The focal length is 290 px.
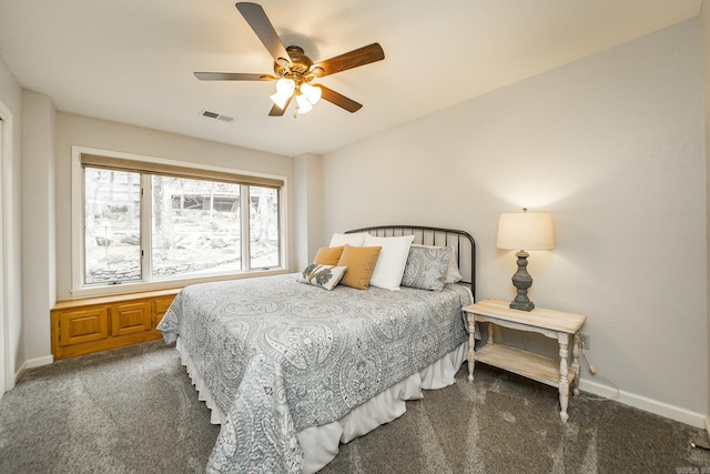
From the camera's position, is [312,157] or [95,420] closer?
[95,420]

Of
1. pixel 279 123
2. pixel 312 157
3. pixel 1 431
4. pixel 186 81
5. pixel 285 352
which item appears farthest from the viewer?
pixel 312 157

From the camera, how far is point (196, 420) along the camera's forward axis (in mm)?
1858

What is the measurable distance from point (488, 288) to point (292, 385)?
204 cm

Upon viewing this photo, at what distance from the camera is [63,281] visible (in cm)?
301

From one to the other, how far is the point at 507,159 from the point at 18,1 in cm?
340

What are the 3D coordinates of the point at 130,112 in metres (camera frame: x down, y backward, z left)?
(-1.30, -3.00, 2.34)

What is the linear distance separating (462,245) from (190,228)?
137 inches

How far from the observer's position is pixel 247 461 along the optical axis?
1.20 m

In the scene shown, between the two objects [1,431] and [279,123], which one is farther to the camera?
[279,123]

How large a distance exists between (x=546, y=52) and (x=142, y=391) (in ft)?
12.9

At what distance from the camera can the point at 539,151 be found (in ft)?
7.79

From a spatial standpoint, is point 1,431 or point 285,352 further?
point 1,431

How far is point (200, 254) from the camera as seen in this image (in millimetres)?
4020

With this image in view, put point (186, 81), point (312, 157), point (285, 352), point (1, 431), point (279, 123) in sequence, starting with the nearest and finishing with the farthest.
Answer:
point (285, 352) → point (1, 431) → point (186, 81) → point (279, 123) → point (312, 157)

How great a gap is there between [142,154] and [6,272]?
172 cm

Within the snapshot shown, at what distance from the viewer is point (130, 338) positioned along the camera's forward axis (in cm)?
312

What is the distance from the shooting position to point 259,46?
6.39ft

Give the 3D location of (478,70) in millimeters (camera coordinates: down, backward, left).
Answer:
(-1326, -2295, -986)

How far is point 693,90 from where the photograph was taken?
177 cm

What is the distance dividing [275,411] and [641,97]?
292 cm

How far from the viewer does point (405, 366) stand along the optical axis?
76.7 inches

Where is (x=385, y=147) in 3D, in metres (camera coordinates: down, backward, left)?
(-1.12, -3.61, -0.38)
